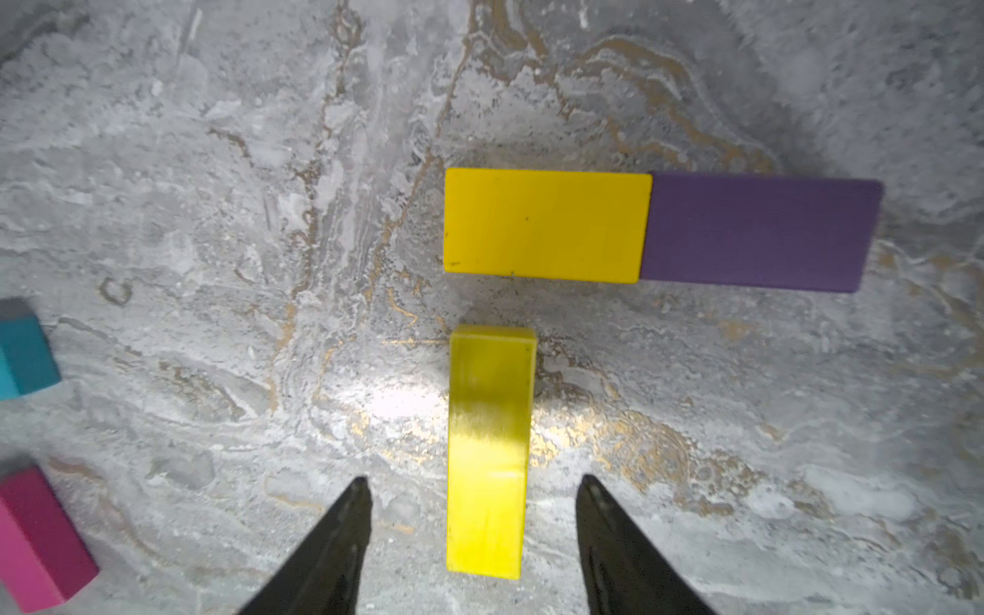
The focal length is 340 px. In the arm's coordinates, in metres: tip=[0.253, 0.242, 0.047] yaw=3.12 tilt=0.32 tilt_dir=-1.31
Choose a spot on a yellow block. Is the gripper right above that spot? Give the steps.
Yellow block: pixel (490, 453)
Going straight down, the gripper lands at: (486, 443)
Error right in the picture ≈ 0.001 m
Error up in the picture ≈ -0.004 m
Picture right, in the arm's axes = (cos(yaw), sin(yaw)) = (cos(3.12), sin(3.12)) = (-1.000, 0.022)
Picture up, in the arm's axes = (-sin(yaw), cos(yaw)) = (-0.022, -1.000)
Move = error right × picture right + error up × picture up = 0.001 × (-1.000, 0.022) + (-0.004) × (-0.022, -1.000) = (-0.001, 0.004) m
Goal = tip + move = (0.253, 0.242) + (-0.001, 0.004) = (0.252, 0.246) m
Length of the move = √((-0.001)² + 0.004²) = 0.004 m
Lined up (within 0.02 m)? 0.004 < 0.02, so yes
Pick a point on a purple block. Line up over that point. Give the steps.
Purple block: pixel (755, 232)
Going straight down, the gripper lands at: (486, 443)
Error right in the picture ≈ 0.078 m
Error up in the picture ≈ 0.068 m
Picture right, in the arm's axes = (cos(yaw), sin(yaw)) = (cos(3.12), sin(3.12)) = (-1.000, 0.022)
Picture up, in the arm's axes = (-sin(yaw), cos(yaw)) = (-0.022, -1.000)
Move = error right × picture right + error up × picture up = 0.078 × (-1.000, 0.022) + 0.068 × (-0.022, -1.000) = (-0.079, -0.066) m
Goal = tip + move = (0.253, 0.242) + (-0.079, -0.066) = (0.174, 0.176) m
Length of the move = √((-0.079)² + (-0.066)²) = 0.103 m
Lined up to begin with (within 0.02 m)? 0.103 ≥ 0.02, so no
